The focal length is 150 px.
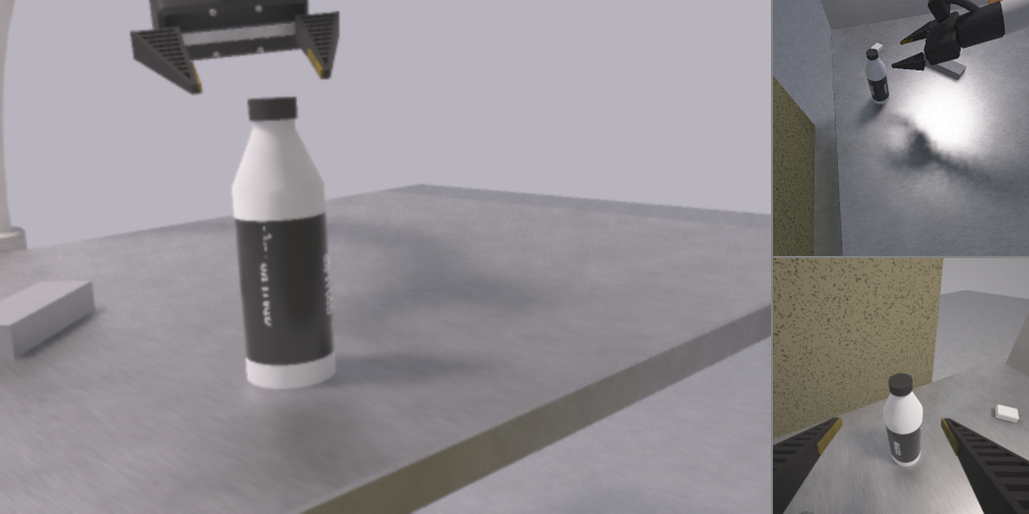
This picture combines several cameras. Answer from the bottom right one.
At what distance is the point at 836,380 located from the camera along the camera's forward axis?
0.705 meters

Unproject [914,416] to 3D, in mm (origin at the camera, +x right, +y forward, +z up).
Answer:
(17, 196, -39)

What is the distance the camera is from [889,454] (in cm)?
29.4

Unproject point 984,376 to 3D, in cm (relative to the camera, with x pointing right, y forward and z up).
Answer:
(25.1, 45.7, 2.8)

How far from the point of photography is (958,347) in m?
2.052

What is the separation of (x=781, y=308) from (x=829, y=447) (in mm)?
481

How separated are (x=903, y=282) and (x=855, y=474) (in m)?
0.656

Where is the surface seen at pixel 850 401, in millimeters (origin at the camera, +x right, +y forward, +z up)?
(-280, 817, -87)

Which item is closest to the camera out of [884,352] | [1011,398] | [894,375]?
[894,375]

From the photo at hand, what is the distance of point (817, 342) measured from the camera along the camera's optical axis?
0.576 metres

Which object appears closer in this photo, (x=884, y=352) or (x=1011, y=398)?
(x=1011, y=398)

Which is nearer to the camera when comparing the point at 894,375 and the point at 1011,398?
the point at 894,375

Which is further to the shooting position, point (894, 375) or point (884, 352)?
point (884, 352)

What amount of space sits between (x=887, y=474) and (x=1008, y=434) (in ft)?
0.834

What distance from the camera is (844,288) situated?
1.686 ft

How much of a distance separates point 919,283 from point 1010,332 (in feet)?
7.672

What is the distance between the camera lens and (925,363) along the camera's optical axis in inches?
34.93

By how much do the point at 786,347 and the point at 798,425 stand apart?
1.412 feet

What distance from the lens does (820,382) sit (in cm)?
67.8

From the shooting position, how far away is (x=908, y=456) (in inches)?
9.87

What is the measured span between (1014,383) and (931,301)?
488 millimetres

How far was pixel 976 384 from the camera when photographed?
43.3 cm

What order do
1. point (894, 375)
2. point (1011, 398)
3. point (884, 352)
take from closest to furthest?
point (894, 375) < point (1011, 398) < point (884, 352)
